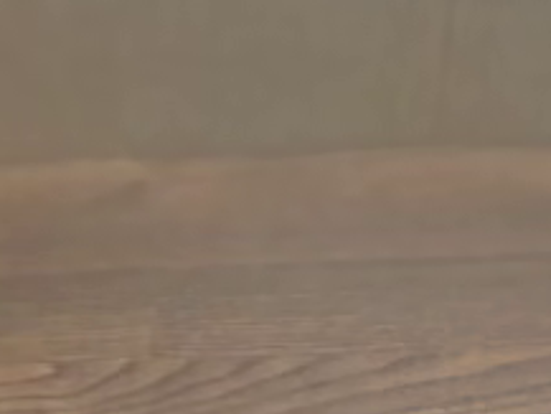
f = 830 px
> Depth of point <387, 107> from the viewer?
62.4 centimetres.
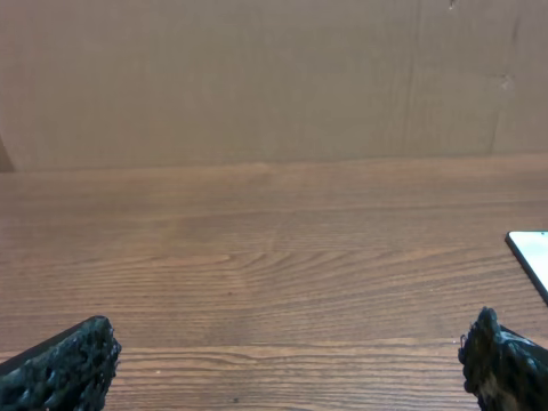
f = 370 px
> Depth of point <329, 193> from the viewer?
51.4 centimetres.
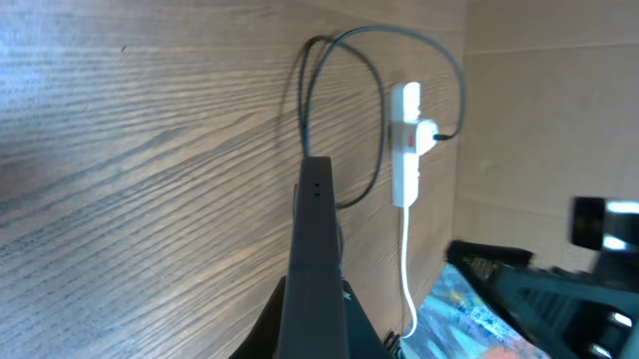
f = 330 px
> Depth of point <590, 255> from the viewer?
76.1 centimetres.
